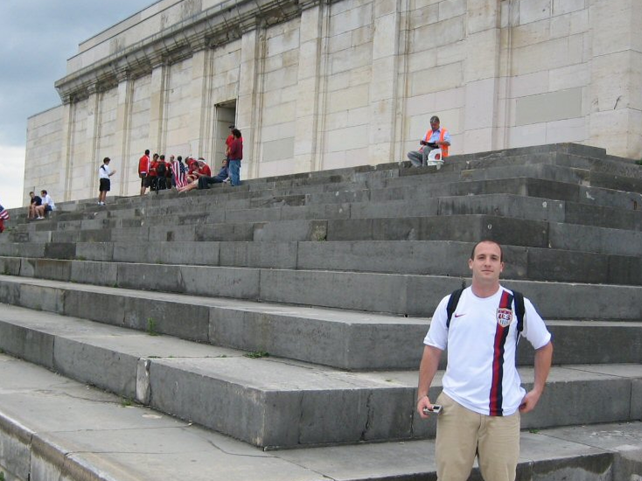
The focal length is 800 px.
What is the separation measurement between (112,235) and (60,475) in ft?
35.7

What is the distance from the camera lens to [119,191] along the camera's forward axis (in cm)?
3373

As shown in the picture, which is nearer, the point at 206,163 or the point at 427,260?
the point at 427,260

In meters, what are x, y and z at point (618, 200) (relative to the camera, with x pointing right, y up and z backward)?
(3.98, 0.53, -10.83)

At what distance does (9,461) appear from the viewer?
5.30 m

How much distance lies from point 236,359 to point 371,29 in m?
17.5

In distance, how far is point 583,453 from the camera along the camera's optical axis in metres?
5.43

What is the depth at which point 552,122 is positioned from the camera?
1770 cm

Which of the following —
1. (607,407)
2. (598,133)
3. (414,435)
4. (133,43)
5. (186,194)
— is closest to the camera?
(414,435)

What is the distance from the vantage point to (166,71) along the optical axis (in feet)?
104

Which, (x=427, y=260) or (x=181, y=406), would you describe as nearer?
(x=181, y=406)

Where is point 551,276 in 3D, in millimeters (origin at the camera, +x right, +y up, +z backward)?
(2336, -370, -8167)

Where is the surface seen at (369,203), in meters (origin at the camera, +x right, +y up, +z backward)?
(0.62, 0.48, -10.26)

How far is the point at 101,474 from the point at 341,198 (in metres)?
8.44

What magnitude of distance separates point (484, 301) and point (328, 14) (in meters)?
20.7

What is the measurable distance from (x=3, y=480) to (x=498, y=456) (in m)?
3.39

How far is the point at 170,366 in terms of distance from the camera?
586 cm

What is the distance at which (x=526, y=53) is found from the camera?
722 inches

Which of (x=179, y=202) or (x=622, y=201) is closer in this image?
(x=622, y=201)

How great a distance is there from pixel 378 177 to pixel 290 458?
10.9 meters

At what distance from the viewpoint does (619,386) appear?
6601 mm

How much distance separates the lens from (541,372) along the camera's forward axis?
4455 mm

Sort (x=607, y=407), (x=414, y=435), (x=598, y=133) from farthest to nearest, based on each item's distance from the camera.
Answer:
1. (x=598, y=133)
2. (x=607, y=407)
3. (x=414, y=435)
